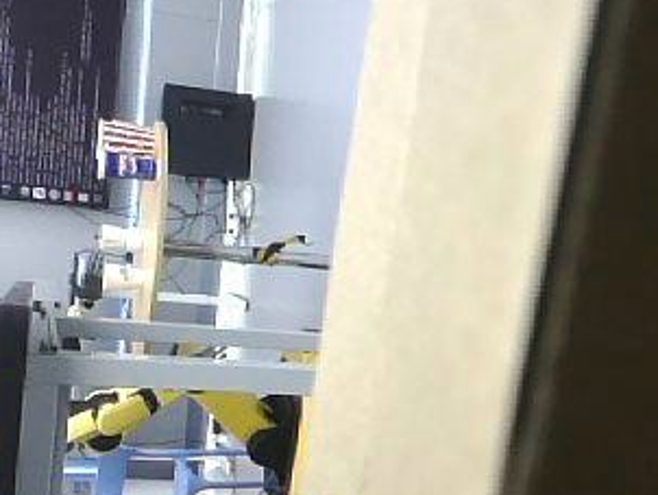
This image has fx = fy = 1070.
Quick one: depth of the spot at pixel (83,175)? Seen from the camera, the spot at pixel (83,175) lies at a depth of 5.92 metres.
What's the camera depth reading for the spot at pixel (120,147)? The spot at pixel (120,147) lies at roughly 5.61 metres from the camera.
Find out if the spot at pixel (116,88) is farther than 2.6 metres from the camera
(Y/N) Y
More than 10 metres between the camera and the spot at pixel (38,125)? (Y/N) N
